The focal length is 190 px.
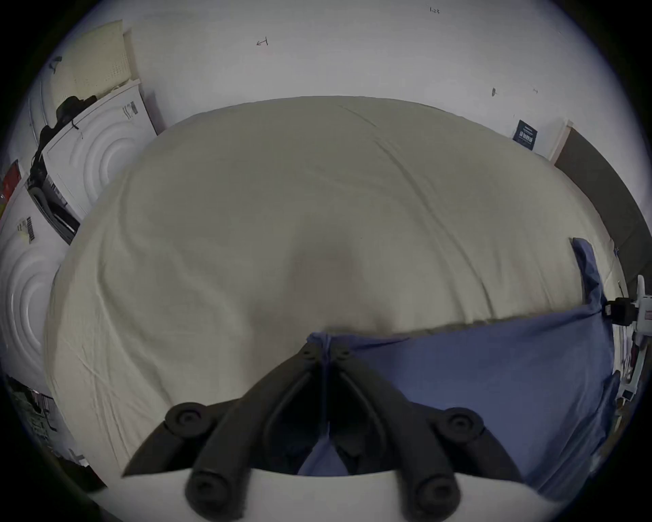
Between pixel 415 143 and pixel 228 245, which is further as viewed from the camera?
pixel 415 143

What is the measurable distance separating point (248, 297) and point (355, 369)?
0.09 meters

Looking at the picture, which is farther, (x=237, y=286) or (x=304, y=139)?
(x=304, y=139)

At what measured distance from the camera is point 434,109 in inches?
20.63

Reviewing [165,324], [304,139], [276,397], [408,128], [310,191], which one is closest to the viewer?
[276,397]

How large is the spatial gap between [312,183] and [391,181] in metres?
0.09

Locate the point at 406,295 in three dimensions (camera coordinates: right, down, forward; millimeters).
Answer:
(57, 24, 129)

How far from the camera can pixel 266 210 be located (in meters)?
0.18

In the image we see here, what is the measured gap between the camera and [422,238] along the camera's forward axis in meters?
0.15

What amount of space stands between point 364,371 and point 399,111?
24.08 inches

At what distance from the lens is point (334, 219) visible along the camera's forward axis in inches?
6.57

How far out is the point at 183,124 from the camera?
51.0cm

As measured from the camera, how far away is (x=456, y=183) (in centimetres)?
20.3

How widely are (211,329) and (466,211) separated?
26.9 cm

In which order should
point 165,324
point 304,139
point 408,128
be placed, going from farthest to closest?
point 408,128, point 304,139, point 165,324

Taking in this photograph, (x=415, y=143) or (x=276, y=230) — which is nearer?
(x=276, y=230)

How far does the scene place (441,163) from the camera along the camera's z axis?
0.23 m

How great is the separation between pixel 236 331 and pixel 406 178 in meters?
0.23

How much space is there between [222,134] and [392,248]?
1.418 ft

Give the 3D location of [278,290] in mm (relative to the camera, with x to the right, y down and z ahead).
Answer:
(-34, 20, 133)

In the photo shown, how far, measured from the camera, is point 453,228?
16.1 cm

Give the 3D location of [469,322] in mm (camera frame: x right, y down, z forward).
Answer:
(109, 46, 117)

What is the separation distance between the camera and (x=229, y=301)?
12.9cm
